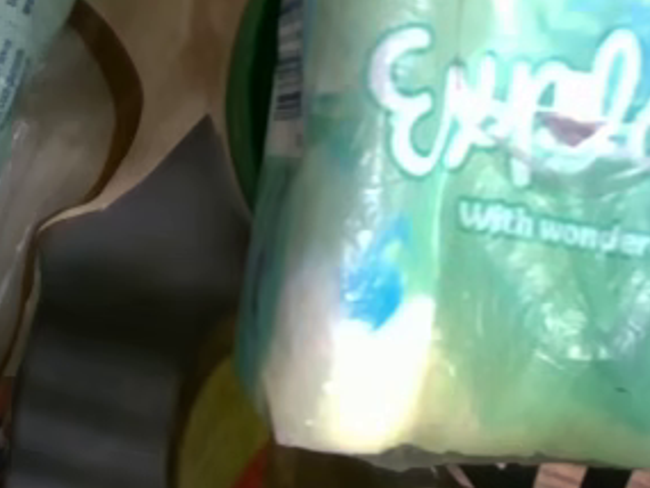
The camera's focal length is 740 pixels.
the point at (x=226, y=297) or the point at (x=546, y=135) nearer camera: the point at (x=546, y=135)
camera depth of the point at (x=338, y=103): 65 millimeters
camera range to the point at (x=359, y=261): 65 millimeters
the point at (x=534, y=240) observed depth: 68 millimeters
